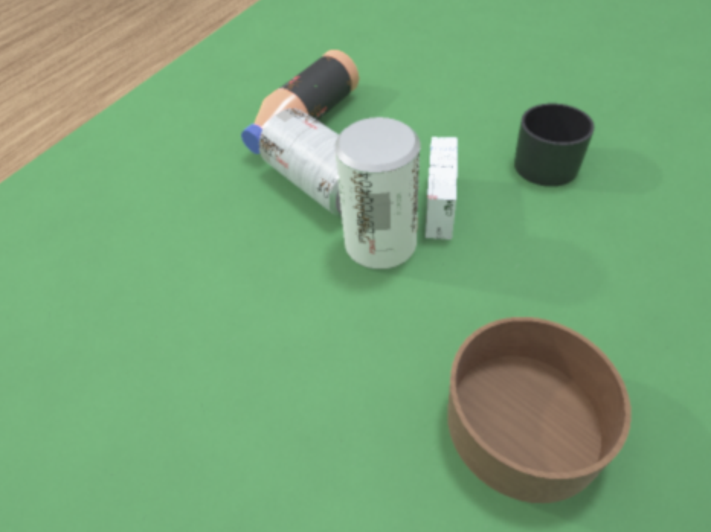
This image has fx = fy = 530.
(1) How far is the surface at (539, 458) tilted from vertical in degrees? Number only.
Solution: 90
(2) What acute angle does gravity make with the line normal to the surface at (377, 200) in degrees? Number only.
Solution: 90
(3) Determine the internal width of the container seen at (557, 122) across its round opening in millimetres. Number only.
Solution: 61
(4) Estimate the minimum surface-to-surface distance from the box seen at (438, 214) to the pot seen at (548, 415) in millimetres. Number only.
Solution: 121
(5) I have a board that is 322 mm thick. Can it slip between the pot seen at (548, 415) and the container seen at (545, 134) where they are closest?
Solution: No
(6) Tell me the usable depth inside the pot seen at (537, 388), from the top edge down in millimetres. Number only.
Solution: 47
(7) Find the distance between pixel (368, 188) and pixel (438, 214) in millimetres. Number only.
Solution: 98
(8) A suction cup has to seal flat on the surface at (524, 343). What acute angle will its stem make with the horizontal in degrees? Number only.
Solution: 2
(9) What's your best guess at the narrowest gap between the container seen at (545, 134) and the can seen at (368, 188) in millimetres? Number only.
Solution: 134
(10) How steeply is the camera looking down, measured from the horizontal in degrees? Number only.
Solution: 51
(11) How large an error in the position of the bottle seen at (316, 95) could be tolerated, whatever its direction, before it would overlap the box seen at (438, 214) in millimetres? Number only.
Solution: 148
